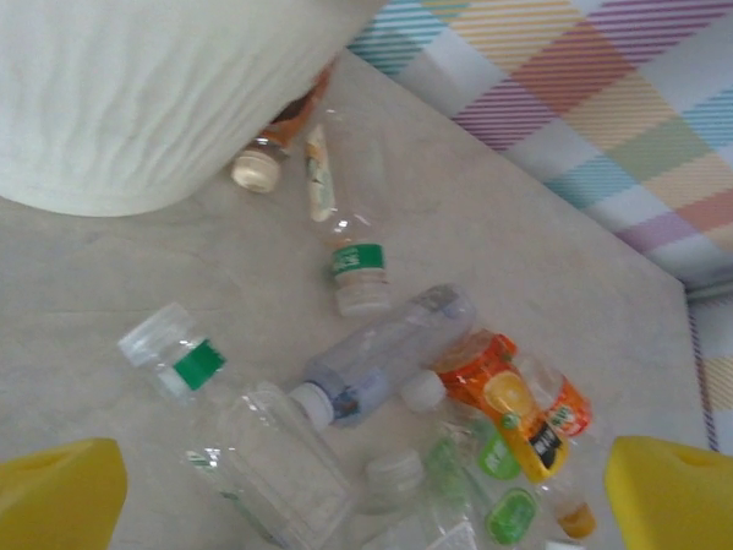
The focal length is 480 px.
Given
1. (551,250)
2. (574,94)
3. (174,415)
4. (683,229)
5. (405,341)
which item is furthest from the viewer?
(683,229)

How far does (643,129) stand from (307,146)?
0.403 metres

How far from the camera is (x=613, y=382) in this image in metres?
0.604

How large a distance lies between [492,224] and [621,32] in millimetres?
217

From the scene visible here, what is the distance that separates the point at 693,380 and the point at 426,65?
2.088ft

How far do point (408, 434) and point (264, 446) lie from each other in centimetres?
15.8

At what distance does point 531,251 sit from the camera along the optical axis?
578 millimetres

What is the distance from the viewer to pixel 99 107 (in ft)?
0.609

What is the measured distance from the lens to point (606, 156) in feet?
1.949

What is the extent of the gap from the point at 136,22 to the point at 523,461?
1.307 feet

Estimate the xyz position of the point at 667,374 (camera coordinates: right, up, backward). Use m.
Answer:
(0.439, -0.145, -0.698)

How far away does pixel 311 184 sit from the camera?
0.379 m

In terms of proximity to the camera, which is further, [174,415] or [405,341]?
[405,341]

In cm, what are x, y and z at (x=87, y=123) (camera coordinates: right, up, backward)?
(-11.5, 6.3, -19.6)

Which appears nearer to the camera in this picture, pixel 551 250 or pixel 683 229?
pixel 551 250

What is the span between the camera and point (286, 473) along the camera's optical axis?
0.270 metres

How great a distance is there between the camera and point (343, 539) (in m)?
0.332

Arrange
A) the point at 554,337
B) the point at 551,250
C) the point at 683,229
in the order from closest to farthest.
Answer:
the point at 554,337, the point at 551,250, the point at 683,229

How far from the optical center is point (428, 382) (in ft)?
1.207

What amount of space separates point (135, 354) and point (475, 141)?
45.3cm

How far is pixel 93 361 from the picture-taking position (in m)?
0.274

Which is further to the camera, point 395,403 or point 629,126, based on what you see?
point 629,126

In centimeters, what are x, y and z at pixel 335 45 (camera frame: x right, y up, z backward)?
(-1.3, 9.8, -20.6)
